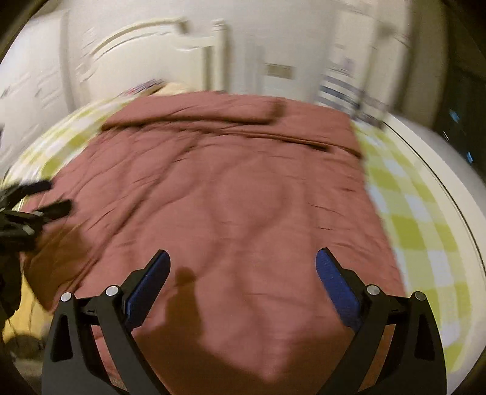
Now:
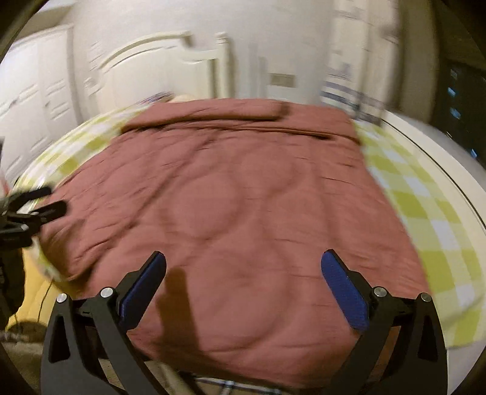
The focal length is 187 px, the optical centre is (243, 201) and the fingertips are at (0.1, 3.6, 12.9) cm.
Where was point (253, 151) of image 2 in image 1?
[237, 164]
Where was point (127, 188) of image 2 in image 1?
[101, 203]
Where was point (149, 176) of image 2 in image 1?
[122, 191]
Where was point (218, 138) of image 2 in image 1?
[199, 144]
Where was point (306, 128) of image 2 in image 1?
[300, 135]
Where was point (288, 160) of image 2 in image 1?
[275, 179]
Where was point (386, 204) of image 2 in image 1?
[382, 236]
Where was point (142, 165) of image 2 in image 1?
[117, 175]
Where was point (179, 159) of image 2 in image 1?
[153, 172]
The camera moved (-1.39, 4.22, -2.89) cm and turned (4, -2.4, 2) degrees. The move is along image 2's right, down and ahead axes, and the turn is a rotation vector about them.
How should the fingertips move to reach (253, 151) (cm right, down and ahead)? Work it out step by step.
Match in image 1: (237, 164)
Lens distortion: small
Corrected for the turn = (237, 164) rotated by (-4, 2.4, -2) degrees = (244, 178)
Shift in y = 178 − 151 = 27 px
Pixels from centre = 178 − 201 = -23 px
Depth = (focal length × move down − pixels from centre × move ahead) ÷ shift = (187 × 4.22 − (-23) × (-2.89)) ÷ 27 = (789.14 − 66.47) ÷ 27 = 722.67 ÷ 27 = 26.8 cm
Right of the camera ≈ 1.5 cm
Down from the camera ≈ -7.4 cm
Offset = (right, down, depth) − fingertips = (1.5, -7.4, 26.8) − (0.1, 3.6, 12.9) = (1.4, -11.0, 13.9) cm
Would the fingertips close on that exact spot? no
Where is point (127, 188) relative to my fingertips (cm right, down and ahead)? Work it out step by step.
Match in image 1: (101, 203)
Lens distortion: too large to triangulate
Depth ≈ 21.1 cm
Right of the camera ≈ -15.2 cm
Down from the camera ≈ -1.7 cm
Offset = (right, down, depth) − fingertips = (-15.2, -1.7, 21.1) − (0.1, 3.6, 12.9) = (-15.3, -5.3, 8.2) cm
Would the fingertips close on that exact spot? no
